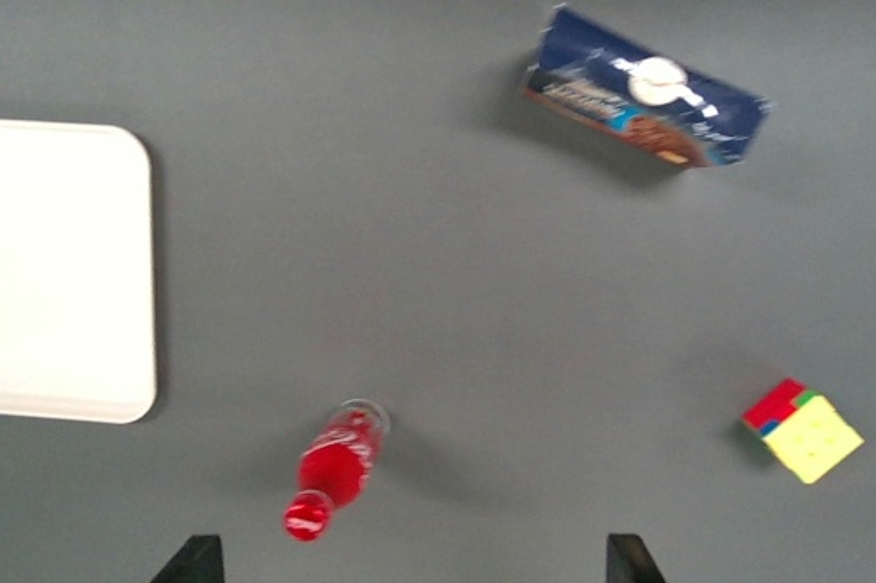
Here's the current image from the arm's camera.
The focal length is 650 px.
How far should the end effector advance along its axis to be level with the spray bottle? I can't see the spray bottle here.
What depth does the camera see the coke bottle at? 478 mm
